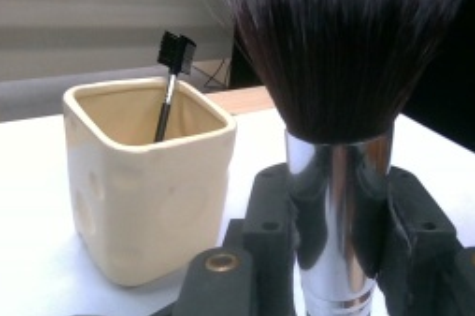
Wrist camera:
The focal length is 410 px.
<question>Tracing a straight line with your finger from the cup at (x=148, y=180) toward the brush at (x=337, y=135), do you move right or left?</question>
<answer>right</answer>
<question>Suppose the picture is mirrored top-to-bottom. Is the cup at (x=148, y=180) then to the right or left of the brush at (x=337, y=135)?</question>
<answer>left</answer>
